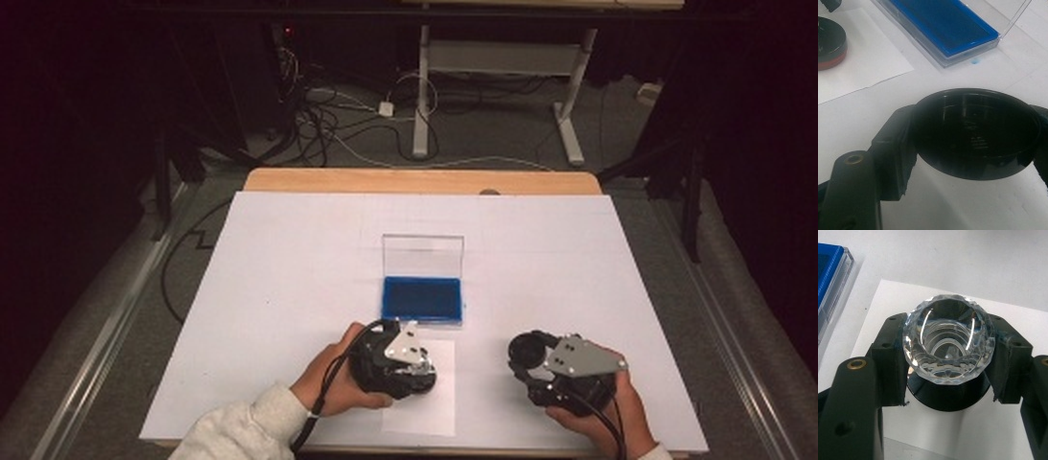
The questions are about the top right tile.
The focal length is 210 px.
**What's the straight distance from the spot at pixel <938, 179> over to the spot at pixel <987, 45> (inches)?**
Close to 6.4 in.

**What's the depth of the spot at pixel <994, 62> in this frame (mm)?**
Depth: 232 mm.

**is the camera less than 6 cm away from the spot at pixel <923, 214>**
no

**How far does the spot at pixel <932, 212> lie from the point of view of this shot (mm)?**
Its depth is about 133 mm.

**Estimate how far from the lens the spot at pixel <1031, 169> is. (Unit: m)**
Roughly 0.162 m from the viewpoint.

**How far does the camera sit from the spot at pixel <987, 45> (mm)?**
That's 233 mm.

